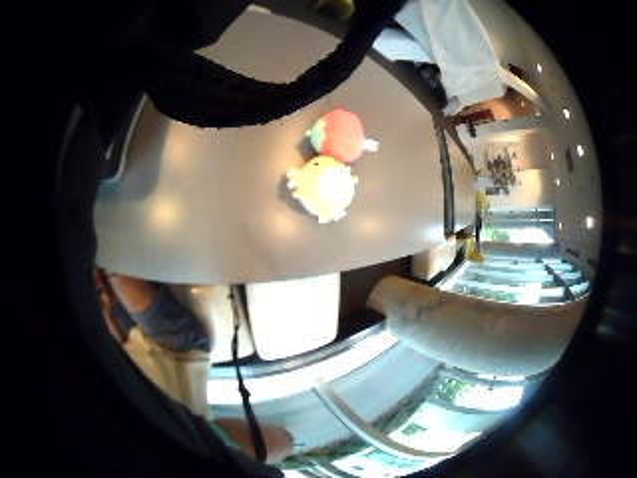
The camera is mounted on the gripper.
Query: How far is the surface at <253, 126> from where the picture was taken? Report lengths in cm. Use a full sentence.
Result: The distance between the lens and the surface at <253, 126> is 26.4 cm.
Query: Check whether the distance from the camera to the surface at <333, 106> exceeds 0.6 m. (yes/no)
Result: No
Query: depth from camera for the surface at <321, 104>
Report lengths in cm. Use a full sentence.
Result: The surface at <321, 104> appears at a camera distance of 33.6 cm.
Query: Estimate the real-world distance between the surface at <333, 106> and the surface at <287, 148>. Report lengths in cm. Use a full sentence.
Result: Going straight from the surface at <333, 106> to the surface at <287, 148> covers 21.3 cm.
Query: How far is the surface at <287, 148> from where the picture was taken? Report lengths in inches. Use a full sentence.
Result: The distance from the camera to the surface at <287, 148> is 12.0 in.
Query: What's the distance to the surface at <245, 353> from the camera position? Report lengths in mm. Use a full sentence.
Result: The depth of the surface at <245, 353> is 565 mm.
